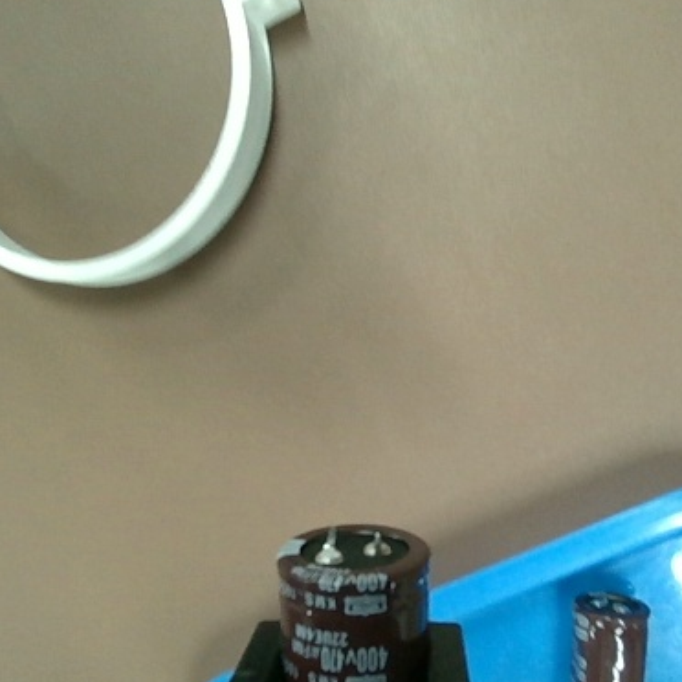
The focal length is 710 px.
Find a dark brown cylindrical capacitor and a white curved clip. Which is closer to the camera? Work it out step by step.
Dark brown cylindrical capacitor: at (352, 591), depth ≈ 13.0 cm
White curved clip: at (259, 0), depth ≈ 27.8 cm
Depths: 13.0 < 27.8
Closer: dark brown cylindrical capacitor
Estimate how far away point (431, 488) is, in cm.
30.4
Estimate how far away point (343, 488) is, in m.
0.311
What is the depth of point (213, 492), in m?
0.321
